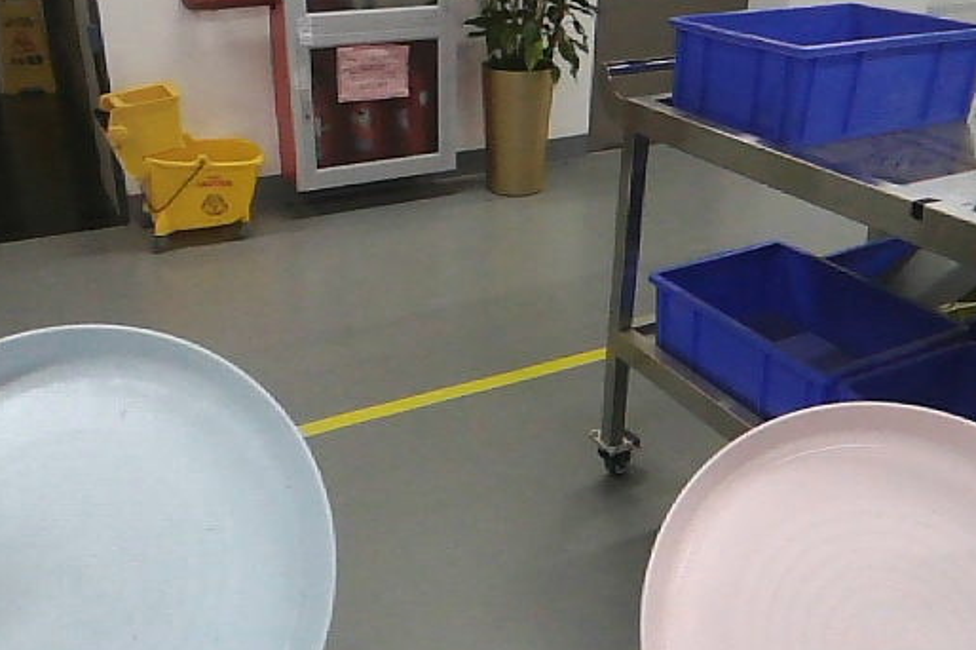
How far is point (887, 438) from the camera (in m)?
0.388
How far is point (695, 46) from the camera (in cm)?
169.3
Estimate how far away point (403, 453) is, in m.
2.233
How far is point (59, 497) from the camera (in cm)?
35.0
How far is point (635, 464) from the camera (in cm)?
220.0
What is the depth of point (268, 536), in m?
0.353
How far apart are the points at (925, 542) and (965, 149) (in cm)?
145.0
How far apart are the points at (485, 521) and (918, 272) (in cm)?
107.5
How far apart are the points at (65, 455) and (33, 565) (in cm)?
4.1
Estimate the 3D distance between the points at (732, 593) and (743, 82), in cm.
141.4
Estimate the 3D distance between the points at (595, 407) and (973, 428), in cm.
215.4
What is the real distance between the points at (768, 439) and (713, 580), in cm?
6.2
